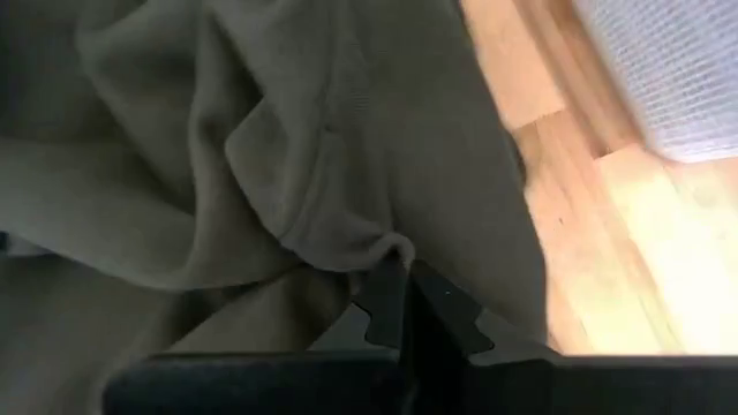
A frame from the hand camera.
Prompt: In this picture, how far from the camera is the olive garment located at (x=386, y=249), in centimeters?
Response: ~11.5 centimeters

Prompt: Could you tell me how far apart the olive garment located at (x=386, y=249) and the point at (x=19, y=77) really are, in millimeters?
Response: ~146 millimeters

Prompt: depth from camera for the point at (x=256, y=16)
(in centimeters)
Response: ~12.3 centimeters

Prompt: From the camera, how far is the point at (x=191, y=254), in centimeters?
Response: ~11.6 centimeters

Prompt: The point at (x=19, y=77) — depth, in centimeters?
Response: ~13.4 centimeters

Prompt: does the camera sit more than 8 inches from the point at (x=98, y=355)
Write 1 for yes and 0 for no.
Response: 0

